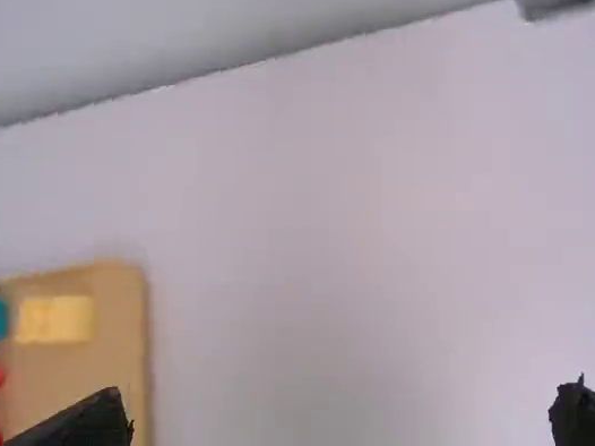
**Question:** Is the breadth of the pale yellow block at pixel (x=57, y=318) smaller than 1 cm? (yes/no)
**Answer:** no

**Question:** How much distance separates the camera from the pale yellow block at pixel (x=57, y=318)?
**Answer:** 0.317 m

